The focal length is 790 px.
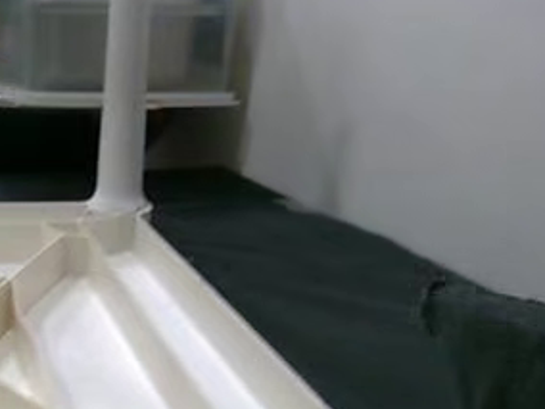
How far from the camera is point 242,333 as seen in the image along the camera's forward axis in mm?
437

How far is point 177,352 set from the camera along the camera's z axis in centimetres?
43.8

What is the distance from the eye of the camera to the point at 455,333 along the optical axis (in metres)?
0.101

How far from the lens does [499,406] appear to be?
0.091 m

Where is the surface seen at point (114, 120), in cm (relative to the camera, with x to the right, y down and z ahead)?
(-12.6, -6.7, 61.1)

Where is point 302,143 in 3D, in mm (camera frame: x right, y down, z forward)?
(28, -63, 831)

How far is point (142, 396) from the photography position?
1.315ft

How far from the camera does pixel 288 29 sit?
32.86 inches

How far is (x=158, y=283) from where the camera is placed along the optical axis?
523 millimetres

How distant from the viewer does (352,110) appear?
0.775 metres

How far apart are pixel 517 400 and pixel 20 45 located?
761 mm

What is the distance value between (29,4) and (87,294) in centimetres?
36.4

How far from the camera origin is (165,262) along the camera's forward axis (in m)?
0.539

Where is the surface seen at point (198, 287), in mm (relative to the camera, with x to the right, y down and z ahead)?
(-47, 52, 490)

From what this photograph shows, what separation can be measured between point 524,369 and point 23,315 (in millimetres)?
415
